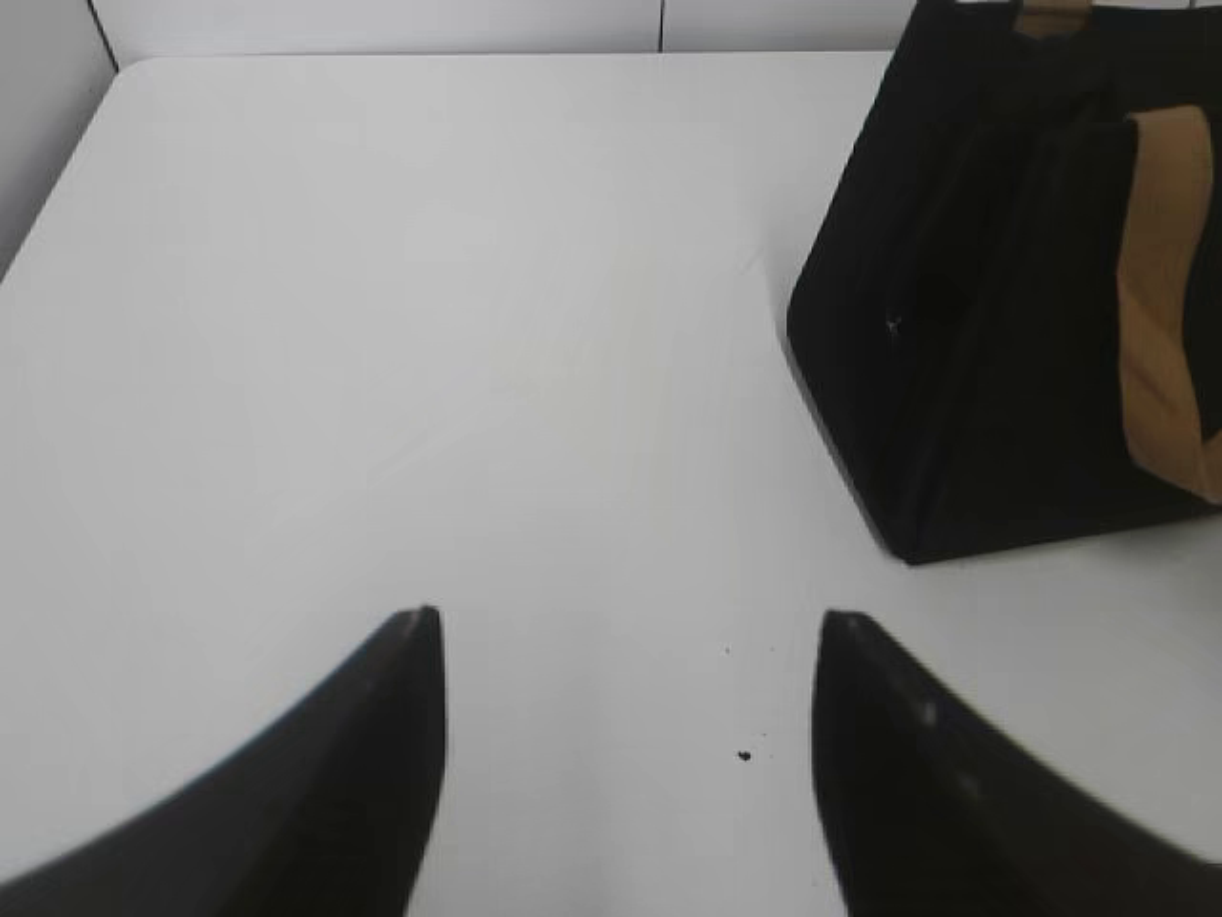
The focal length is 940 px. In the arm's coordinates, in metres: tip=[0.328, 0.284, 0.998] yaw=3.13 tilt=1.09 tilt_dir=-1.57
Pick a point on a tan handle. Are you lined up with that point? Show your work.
Tan handle: at (1173, 172)
Going straight down, the gripper lands: below the image
Error right in the image ≈ 0.178 m
Error up in the image ≈ 0.218 m
Image right, in the arm's axes = (cos(yaw), sin(yaw)) = (cos(3.13), sin(3.13)) = (-1.000, 0.012)
Image up, in the arm's axes = (-sin(yaw), cos(yaw)) = (-0.012, -1.000)
Move = error right × image right + error up × image up = 0.178 × (-1.000, 0.012) + 0.218 × (-0.012, -1.000) = (-0.181, -0.216) m
Goal = tip + move = (0.328, 0.284) + (-0.181, -0.216) = (0.147, 0.068) m
Distance to move = √((-0.181)² + (-0.216)²) = 0.282 m
Lined up (within 0.02 m)? 0.282 ≥ 0.02, so no
